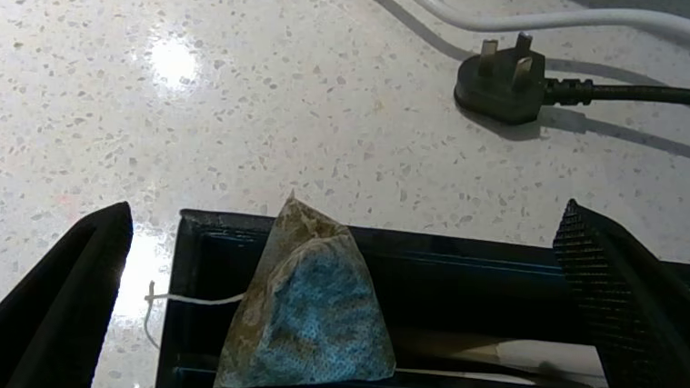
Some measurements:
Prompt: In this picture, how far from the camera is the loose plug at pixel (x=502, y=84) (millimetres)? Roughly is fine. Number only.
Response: 277

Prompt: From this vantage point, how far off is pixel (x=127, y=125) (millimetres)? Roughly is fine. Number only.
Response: 265

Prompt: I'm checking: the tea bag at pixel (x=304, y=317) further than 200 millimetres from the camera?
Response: no

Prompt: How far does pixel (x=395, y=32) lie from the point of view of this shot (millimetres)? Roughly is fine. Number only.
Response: 306

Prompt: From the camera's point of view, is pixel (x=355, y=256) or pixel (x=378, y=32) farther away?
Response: pixel (x=378, y=32)

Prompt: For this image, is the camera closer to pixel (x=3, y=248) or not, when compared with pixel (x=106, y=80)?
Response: yes

